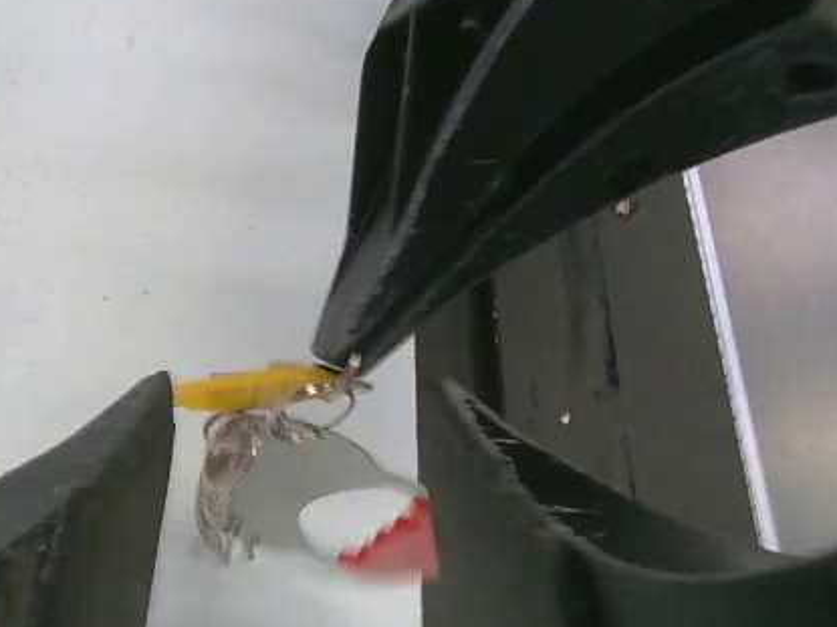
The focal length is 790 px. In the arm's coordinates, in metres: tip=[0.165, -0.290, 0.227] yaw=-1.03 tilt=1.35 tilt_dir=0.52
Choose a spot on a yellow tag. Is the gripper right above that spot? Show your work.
Yellow tag: pixel (281, 384)
Where the gripper would land: (263, 567)
Gap right in the picture: about 0.000 m
Gap up in the picture: about 0.020 m
Picture right, in the arm's axes = (cos(yaw), sin(yaw)) = (cos(-1.03), sin(-1.03)) = (0.515, -0.857)
Picture up, in the arm's axes = (-sin(yaw), cos(yaw)) = (0.857, 0.515)
Move = gap right * picture right + gap up * picture up = 0.000 * (0.515, -0.857) + 0.020 * (0.857, 0.515) = (0.017, 0.010) m
New position = tip + move = (0.165, -0.290) + (0.017, 0.010) = (0.182, -0.280) m
Length of the move = sqrt(0.017^2 + 0.010^2) = 0.01972 m
Lined up (within 0.02 m)? 0.01972 < 0.02, so yes
